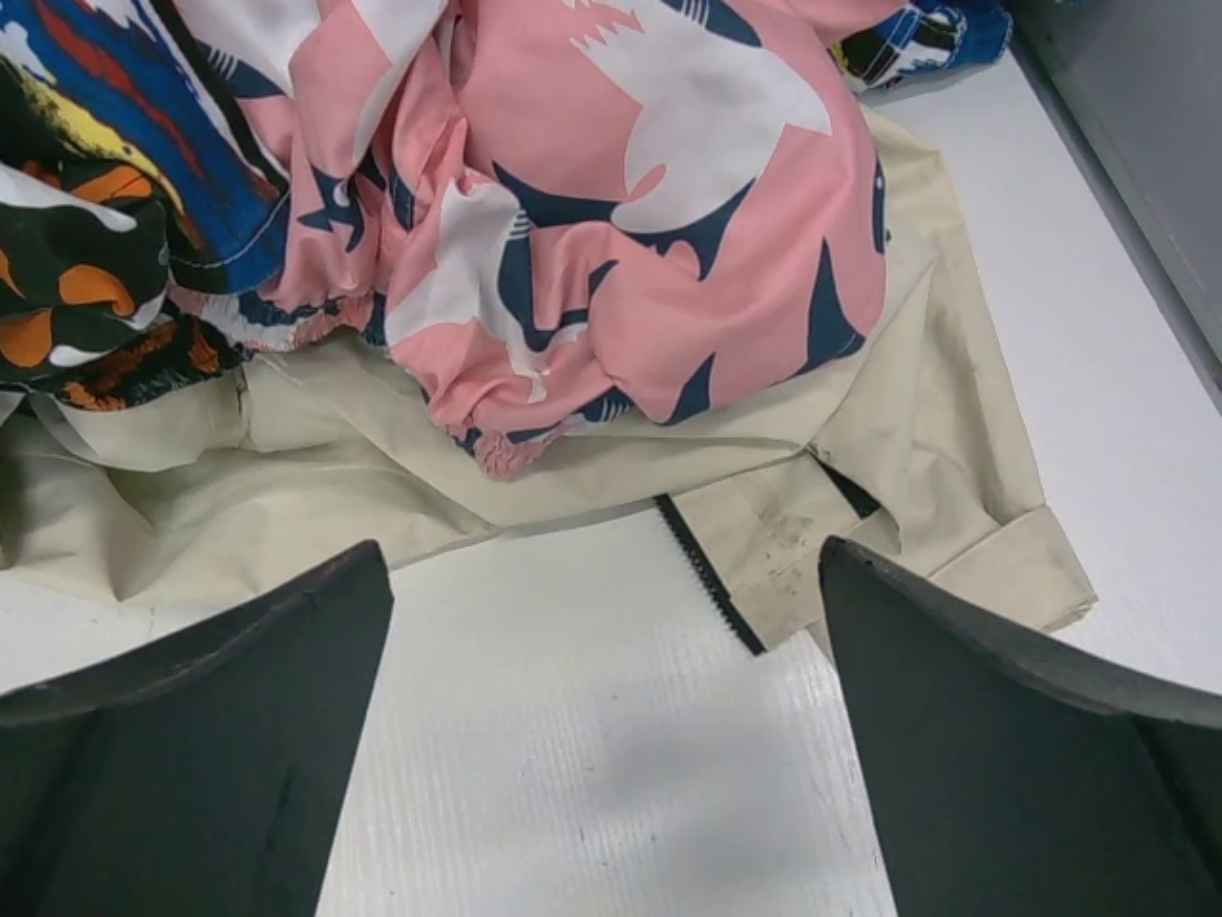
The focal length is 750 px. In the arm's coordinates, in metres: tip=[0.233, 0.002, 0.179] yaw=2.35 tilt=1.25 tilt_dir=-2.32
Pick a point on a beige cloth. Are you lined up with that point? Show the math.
Beige cloth: pixel (90, 530)
Going straight down, the gripper lands at: (668, 654)
Error right in the picture: about -0.244 m
Error up in the picture: about 0.052 m
Picture right, in the arm's axes = (cos(yaw), sin(yaw)) = (cos(2.35), sin(2.35)) = (-0.703, 0.711)
Picture up, in the arm's axes = (-sin(yaw), cos(yaw)) = (-0.711, -0.703)
Move = error right * picture right + error up * picture up = -0.244 * (-0.703, 0.711) + 0.052 * (-0.711, -0.703) = (0.135, -0.210) m
Target = tip + move = (0.233, 0.002) + (0.135, -0.210) = (0.368, -0.208) m
Length of the move = sqrt(0.135^2 + (-0.210)^2) = 0.250 m
Lined up (within 0.02 m)? 0.250 >= 0.02, so no
